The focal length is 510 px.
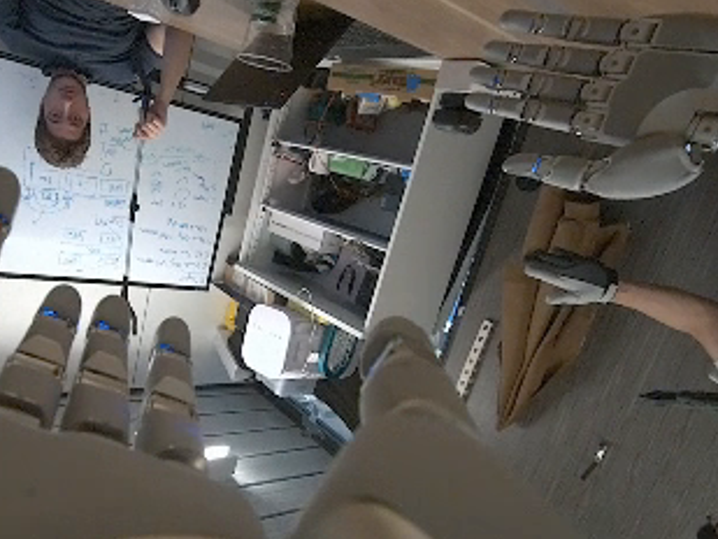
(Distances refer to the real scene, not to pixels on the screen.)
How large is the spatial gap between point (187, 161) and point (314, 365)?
1.05 m

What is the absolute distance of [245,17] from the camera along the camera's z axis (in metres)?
1.12

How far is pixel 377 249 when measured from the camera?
2.37 meters

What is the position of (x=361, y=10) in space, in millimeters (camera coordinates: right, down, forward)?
(-8, -326, 768)

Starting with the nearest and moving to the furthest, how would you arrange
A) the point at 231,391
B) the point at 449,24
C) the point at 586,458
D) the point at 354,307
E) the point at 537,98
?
the point at 537,98 → the point at 449,24 → the point at 586,458 → the point at 354,307 → the point at 231,391

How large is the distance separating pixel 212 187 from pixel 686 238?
1669 mm

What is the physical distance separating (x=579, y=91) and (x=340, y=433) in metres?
2.47

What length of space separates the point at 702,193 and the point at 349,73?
1.18 m

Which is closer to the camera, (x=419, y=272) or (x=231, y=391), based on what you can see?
(x=419, y=272)

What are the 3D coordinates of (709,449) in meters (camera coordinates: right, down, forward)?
(0.965, 0.499, 1.858)

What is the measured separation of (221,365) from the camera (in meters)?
2.95

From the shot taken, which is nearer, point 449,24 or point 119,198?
point 449,24

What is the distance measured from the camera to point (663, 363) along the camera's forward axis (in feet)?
6.44

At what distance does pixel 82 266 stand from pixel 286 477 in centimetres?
134.5

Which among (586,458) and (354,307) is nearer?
(586,458)

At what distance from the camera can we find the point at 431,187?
85.77 inches

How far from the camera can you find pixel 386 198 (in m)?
2.46

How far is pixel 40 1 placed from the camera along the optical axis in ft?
4.36

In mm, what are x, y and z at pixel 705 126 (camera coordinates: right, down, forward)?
(232, -91, 474)

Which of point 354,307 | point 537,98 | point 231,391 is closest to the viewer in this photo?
point 537,98

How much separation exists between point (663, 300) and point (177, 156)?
1685mm

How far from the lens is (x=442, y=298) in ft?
8.01

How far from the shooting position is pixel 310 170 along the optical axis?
8.136 ft
